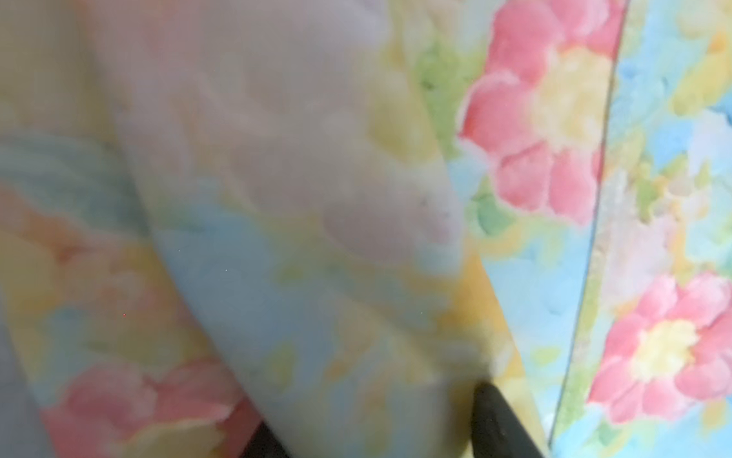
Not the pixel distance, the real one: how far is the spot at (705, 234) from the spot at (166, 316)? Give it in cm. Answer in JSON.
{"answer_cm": 12.2}
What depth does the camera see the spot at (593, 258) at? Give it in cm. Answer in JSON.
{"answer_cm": 9.8}
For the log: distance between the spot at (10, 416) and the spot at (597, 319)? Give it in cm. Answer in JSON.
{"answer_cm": 12.3}
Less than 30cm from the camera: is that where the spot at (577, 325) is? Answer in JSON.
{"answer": true}
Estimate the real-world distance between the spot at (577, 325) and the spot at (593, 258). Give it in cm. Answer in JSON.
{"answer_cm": 1.8}
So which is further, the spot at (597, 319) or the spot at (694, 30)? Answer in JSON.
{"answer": "spot at (597, 319)"}
